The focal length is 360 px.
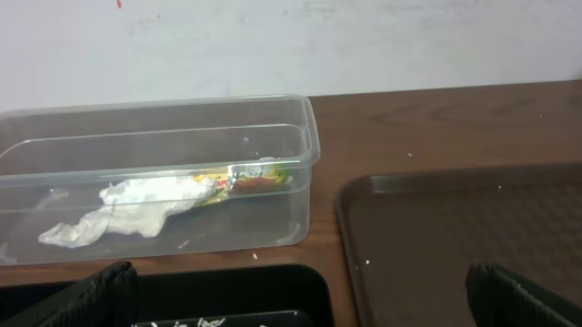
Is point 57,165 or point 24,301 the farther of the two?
point 57,165

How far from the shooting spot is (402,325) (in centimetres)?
25.6

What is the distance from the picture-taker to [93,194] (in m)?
0.273

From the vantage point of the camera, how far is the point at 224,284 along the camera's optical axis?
261 mm

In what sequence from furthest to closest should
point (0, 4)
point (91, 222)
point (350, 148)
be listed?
1. point (0, 4)
2. point (350, 148)
3. point (91, 222)

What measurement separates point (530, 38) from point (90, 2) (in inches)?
28.04

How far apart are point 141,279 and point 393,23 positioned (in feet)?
1.683

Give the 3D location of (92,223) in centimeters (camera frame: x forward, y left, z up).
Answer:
(29.2, 16.1, -4.9)

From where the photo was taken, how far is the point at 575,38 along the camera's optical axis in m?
0.593

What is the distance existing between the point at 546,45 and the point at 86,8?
2.473ft

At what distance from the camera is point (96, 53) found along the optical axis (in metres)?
0.563

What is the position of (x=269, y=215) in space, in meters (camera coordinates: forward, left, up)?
(0.303, 0.018, -0.044)

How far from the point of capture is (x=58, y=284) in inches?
10.09

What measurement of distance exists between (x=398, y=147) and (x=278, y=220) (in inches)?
9.08

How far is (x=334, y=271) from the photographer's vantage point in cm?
30.1

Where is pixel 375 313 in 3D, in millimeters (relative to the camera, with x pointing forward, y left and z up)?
(266, -63, -112)

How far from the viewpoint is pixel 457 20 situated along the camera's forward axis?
566mm

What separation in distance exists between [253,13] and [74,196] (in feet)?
1.273

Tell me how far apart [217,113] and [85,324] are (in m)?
0.320

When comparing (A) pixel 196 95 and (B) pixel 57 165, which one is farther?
(A) pixel 196 95

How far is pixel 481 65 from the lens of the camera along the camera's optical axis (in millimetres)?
609

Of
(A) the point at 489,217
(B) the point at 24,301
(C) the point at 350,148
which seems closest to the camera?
(B) the point at 24,301

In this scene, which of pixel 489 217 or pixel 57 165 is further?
pixel 57 165
